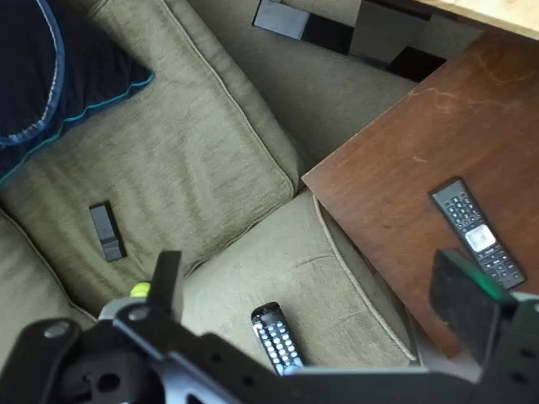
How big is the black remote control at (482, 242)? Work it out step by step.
True span ≈ 19.4 cm
Opposite edges: (444, 185), (512, 287)
Span in the image = √((512 - 444)² + (287 - 185)²) = 123 px
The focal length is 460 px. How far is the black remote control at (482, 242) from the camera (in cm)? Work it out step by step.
Distance from the camera = focal length · true span / span in the image = 460 · 19.4 / 123 = 72.6 cm
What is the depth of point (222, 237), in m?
1.004
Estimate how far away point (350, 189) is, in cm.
77.5
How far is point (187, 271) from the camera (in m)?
1.036
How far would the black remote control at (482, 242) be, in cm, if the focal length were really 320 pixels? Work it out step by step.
Distance from the camera = focal length · true span / span in the image = 320 · 19.4 / 123 = 50.5 cm
